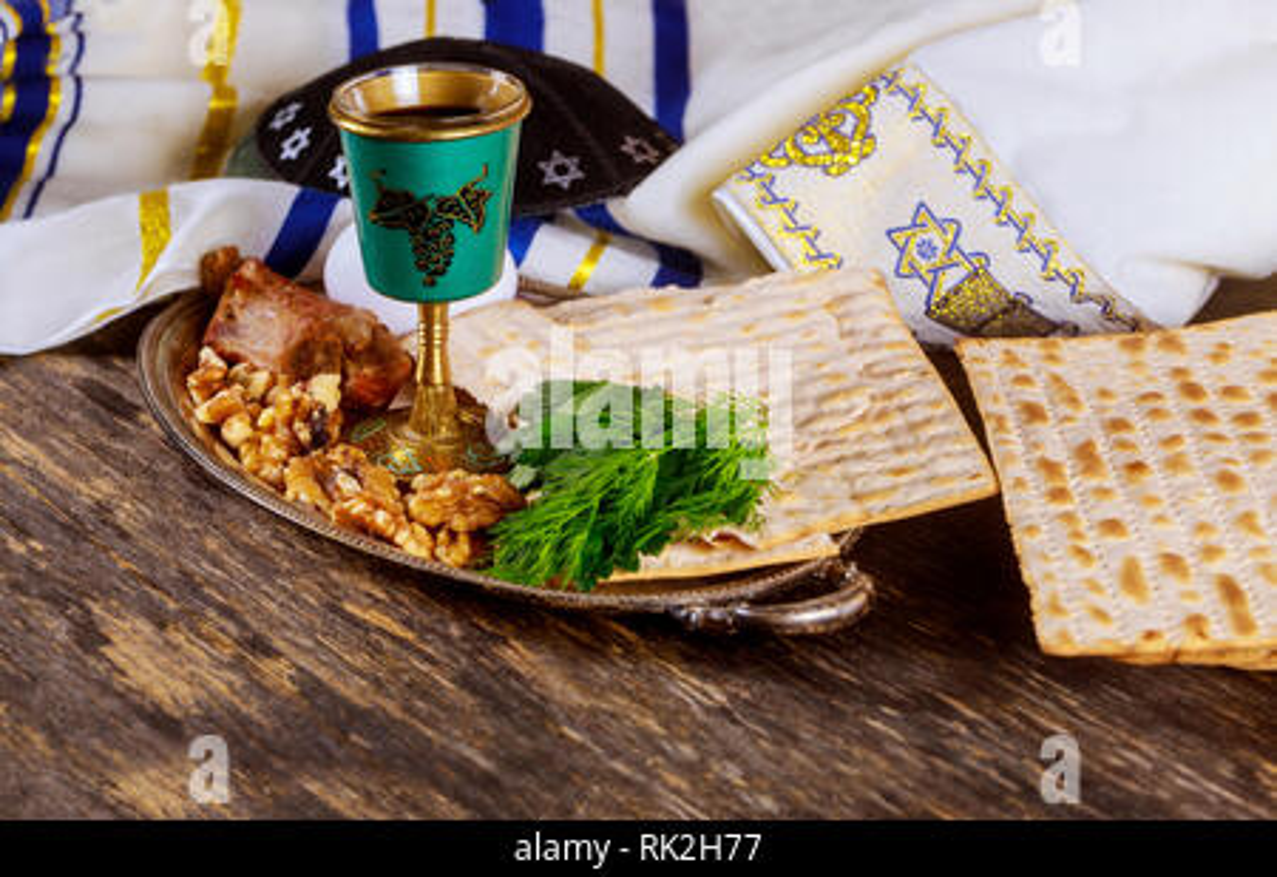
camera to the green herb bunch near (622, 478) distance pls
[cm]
66.7 cm
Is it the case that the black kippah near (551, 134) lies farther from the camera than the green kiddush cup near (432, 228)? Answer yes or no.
Yes
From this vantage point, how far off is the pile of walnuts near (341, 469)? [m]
0.694 m
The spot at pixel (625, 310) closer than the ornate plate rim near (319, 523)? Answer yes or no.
No
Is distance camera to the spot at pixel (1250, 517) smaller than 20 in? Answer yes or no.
No
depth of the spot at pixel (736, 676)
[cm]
65.0 cm
